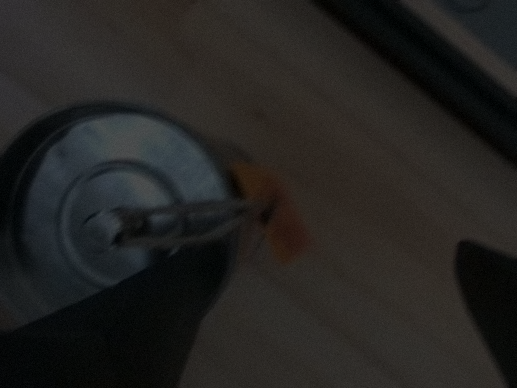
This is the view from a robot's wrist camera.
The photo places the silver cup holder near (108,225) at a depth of 10.1 centimeters.
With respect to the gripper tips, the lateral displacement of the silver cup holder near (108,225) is 6.7 centimeters left.
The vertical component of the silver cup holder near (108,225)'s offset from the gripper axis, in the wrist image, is 1.2 centimeters up.
